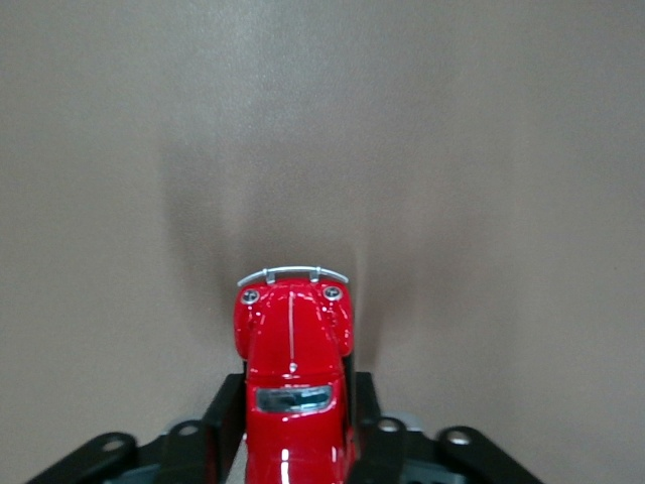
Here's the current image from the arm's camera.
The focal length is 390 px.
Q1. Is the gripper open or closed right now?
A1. It is closed around the toy between its jaws.

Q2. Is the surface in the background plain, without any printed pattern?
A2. Yes, it's plain.

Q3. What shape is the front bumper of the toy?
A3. It is a thin bar with a gentle outward curve.

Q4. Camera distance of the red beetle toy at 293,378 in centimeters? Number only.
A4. 13.2

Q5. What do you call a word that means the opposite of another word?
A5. An antonym

